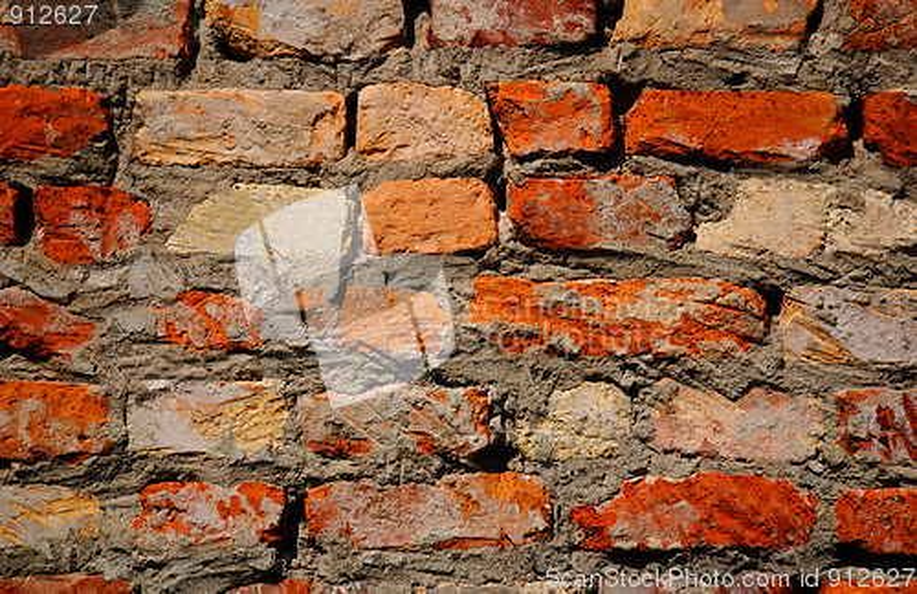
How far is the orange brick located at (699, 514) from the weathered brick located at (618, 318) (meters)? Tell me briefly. It comes to 0.187 metres.
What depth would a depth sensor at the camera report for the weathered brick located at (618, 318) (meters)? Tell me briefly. It's 0.861 metres away.
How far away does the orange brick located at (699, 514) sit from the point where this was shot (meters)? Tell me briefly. Close to 0.854 metres.
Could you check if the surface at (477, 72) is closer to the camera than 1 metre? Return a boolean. True
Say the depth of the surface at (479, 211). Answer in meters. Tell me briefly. It's roughly 0.864 metres from the lens.
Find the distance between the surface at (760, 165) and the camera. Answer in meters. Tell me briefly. Approximately 0.866 metres.
